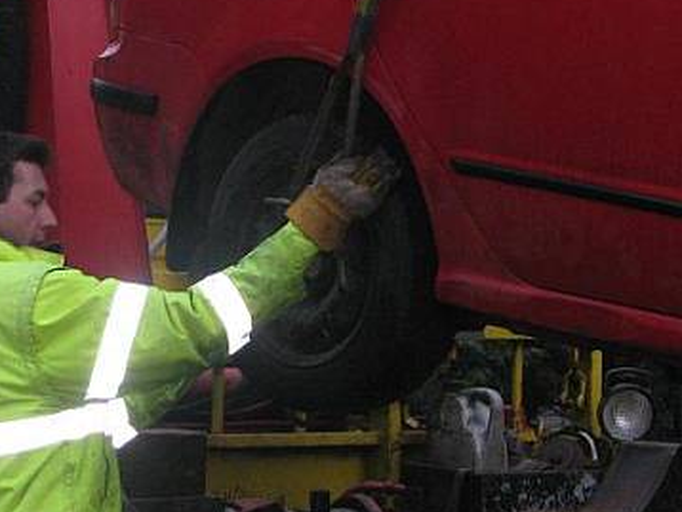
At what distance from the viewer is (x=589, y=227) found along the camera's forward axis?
3.74m

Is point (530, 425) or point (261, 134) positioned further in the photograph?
point (530, 425)

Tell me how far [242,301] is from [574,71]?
2.27ft

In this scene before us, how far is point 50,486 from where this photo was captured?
3597mm

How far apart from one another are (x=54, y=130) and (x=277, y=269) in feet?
6.55

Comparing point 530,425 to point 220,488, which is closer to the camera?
point 220,488

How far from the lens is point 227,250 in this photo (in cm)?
433

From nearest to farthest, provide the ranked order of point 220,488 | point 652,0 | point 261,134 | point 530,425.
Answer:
1. point 652,0
2. point 261,134
3. point 220,488
4. point 530,425

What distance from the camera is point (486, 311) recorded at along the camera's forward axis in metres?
3.96

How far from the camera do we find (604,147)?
12.1ft

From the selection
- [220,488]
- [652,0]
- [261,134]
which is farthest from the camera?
[220,488]

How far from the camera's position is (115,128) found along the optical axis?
4.63 metres

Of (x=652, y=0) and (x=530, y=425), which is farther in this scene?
(x=530, y=425)

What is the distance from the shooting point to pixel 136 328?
362cm

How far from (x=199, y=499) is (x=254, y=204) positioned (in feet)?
2.41

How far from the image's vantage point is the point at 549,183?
12.4ft

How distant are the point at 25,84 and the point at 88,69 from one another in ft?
0.66

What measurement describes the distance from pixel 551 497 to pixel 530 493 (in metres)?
0.07

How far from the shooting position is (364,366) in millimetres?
4140

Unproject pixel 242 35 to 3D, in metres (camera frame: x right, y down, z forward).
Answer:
(-0.19, -0.44, 4.25)

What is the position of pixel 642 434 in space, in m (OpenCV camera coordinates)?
(0.97, 0.57, 6.96)

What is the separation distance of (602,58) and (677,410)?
14.4ft

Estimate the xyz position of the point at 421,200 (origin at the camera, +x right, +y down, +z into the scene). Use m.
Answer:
(0.15, -0.10, 4.03)
